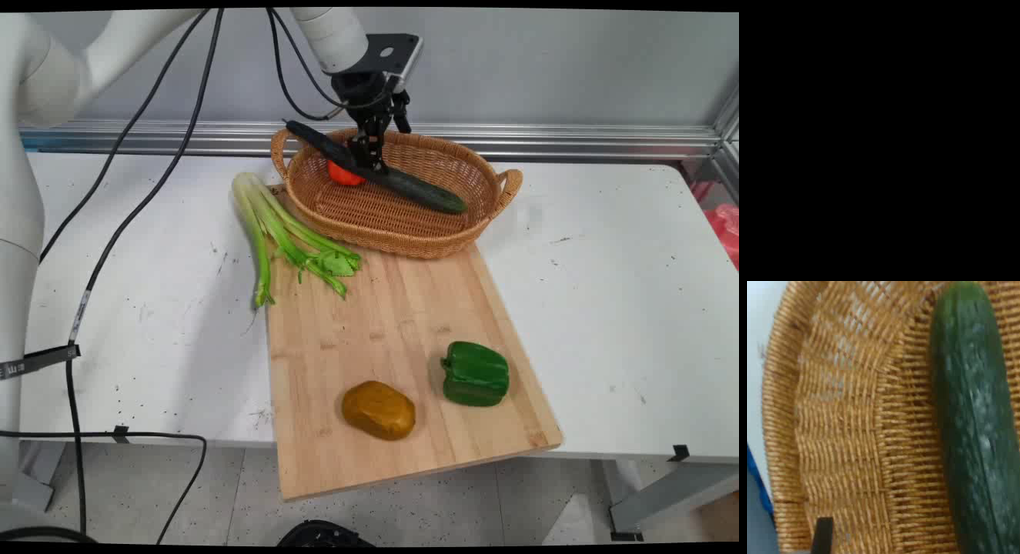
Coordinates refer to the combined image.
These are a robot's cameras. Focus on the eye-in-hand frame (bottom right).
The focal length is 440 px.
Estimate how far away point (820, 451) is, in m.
0.278
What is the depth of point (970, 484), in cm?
22.5
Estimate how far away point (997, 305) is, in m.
0.272
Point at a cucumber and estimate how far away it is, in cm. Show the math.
Location: (980, 444)
Endpoints: (944, 451), (1018, 439)
Size in pixels = sqrt((1018 - 944)**2 + (451 - 439)**2) = 75 px
Real size ~ 3.9 cm
Depth = focal length * real size / size in pixels = 440 * 3.9 / 75 = 22.9 cm
